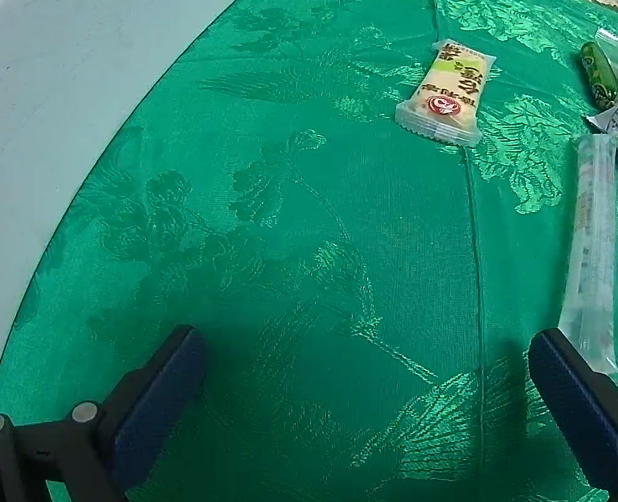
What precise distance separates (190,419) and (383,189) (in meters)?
0.115

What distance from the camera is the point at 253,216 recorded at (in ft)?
0.489

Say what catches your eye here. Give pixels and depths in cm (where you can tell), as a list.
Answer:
- flat rice cracker packet (445, 93): 16.6 cm
- long clear tube-shaped wrapper (590, 254)
- green brocade cloth (299, 180): 15.9 cm
- green stick (599, 75): 19.1 cm

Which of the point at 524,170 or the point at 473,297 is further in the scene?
the point at 524,170

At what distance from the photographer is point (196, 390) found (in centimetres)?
11.3

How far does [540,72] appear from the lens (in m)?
0.216

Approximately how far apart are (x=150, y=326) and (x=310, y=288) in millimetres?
59

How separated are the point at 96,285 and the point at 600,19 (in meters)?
0.566

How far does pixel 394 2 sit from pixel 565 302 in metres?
0.284

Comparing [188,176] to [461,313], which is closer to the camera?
[461,313]

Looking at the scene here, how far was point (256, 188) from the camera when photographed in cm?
15.7

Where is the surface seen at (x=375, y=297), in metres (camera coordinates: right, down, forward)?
(0.023, 0.016, 0.129)

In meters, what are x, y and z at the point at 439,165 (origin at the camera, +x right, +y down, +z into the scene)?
(0.058, -0.038, 0.162)

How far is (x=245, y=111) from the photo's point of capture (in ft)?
0.609

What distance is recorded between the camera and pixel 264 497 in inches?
3.72

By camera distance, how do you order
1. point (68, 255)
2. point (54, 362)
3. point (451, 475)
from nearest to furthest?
point (451, 475) → point (54, 362) → point (68, 255)

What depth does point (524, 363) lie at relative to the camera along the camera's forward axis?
0.366 feet

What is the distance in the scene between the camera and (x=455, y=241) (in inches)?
5.51
